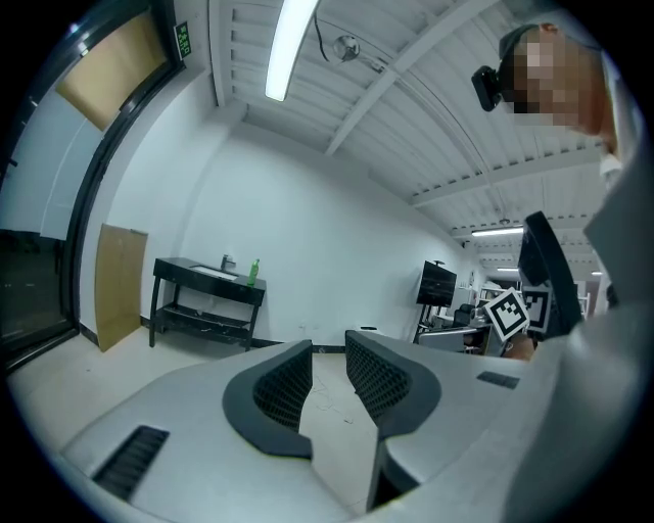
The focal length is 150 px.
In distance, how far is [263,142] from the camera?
5.157 ft

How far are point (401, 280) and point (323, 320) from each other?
1.476 metres

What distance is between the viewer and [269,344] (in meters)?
1.677

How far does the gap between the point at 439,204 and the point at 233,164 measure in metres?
3.405

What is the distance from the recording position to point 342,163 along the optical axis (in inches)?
78.90

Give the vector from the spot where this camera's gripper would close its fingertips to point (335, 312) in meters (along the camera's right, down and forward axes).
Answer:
(0.082, 0.647, 1.906)

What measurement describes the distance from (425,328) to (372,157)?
2.891 metres

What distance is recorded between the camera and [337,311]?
2026 millimetres

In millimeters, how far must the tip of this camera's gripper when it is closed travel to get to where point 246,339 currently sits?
1443

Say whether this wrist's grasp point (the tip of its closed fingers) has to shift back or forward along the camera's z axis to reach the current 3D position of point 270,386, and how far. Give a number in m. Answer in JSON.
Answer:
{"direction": "back", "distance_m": 0.048}

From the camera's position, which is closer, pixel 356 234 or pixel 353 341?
pixel 353 341

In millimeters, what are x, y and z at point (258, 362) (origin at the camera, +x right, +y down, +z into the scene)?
(-38, 55, 70)

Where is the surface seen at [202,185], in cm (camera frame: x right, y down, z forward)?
(-138.5, -82.5, 131.5)

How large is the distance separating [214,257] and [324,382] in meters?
1.760

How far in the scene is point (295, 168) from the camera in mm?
1749

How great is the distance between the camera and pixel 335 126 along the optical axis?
1.553 meters

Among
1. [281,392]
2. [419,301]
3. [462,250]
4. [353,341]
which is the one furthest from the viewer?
[462,250]

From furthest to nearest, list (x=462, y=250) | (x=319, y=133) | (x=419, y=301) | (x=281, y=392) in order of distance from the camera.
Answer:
(x=462, y=250)
(x=419, y=301)
(x=319, y=133)
(x=281, y=392)

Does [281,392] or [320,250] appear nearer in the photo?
[281,392]

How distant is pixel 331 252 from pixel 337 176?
1074 mm

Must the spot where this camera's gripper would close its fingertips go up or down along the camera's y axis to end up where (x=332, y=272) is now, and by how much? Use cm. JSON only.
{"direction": "down", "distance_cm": 10.1}

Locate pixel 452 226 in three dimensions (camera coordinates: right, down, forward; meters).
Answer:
(2.954, -0.819, 3.085)

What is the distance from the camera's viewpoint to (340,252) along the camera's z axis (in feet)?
6.623

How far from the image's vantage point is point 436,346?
200 mm

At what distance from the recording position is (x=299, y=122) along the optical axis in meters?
1.567

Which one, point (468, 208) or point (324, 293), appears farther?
point (468, 208)

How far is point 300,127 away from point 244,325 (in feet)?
8.206
